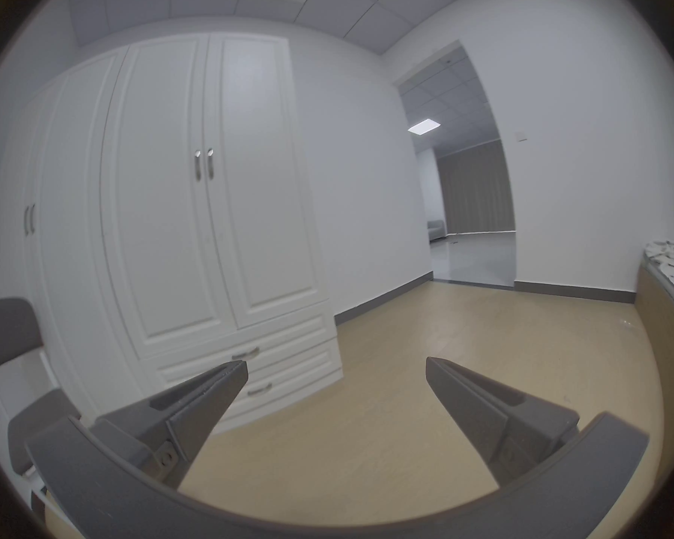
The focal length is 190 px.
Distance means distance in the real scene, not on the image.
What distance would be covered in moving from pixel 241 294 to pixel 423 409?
83.5 centimetres

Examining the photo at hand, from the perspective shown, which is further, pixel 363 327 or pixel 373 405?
pixel 363 327

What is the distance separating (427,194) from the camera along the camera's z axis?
4798 mm

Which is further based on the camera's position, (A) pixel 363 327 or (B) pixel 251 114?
(A) pixel 363 327

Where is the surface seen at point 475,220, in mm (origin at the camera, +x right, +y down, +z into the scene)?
(3688, -1290, 4425)

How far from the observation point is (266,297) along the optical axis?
0.705 meters

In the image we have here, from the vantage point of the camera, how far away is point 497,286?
158.1cm

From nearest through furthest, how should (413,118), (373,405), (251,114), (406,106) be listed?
(251,114) → (373,405) → (406,106) → (413,118)

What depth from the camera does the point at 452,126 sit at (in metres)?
3.564

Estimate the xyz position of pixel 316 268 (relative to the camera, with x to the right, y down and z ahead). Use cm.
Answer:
(-8.3, -0.6, 80.8)

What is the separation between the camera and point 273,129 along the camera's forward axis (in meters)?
0.650

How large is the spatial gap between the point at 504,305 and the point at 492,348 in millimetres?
595

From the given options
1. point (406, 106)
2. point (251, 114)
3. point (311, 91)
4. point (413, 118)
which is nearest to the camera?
point (251, 114)

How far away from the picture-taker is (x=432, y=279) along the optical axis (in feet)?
7.371

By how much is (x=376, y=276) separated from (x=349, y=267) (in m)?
0.311

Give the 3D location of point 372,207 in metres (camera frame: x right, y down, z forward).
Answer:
(0.314, -0.546, 1.654)

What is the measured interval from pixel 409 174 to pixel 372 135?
59.0 cm

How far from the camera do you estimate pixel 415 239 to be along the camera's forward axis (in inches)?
79.26

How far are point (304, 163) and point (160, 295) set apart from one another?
28.90 inches

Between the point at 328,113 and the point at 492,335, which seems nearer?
the point at 492,335

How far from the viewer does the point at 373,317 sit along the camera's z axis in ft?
5.248

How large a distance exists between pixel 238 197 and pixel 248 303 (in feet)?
1.270

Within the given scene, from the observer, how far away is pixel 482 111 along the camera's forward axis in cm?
290.5
